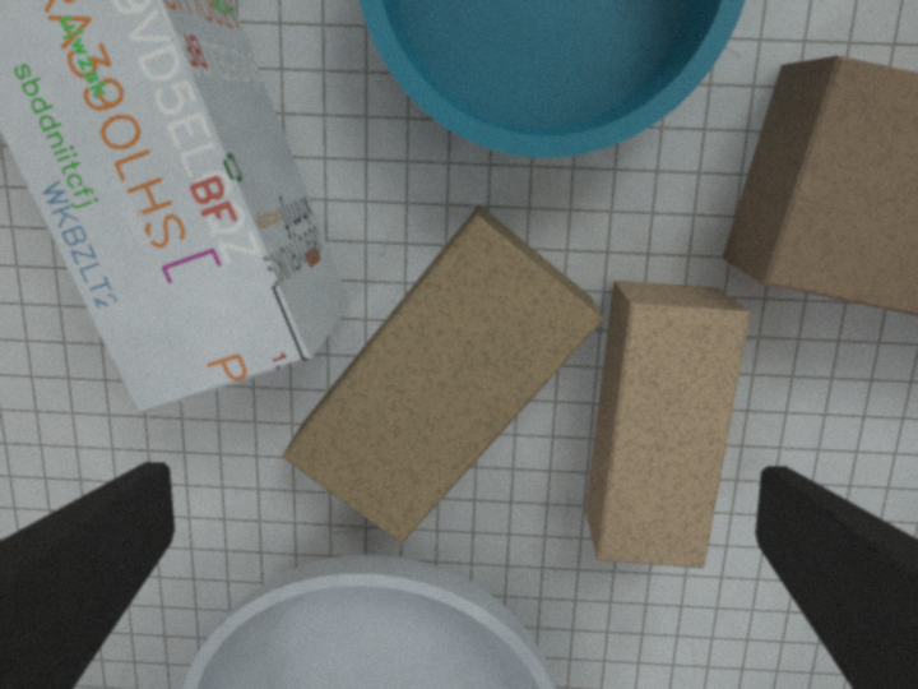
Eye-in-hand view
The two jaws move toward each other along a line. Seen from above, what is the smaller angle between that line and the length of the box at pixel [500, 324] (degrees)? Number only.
51
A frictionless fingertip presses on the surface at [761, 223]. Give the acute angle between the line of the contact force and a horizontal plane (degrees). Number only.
0
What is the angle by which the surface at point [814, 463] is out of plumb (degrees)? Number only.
90
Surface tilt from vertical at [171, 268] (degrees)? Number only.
90
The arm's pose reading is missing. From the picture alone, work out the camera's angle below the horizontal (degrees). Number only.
73
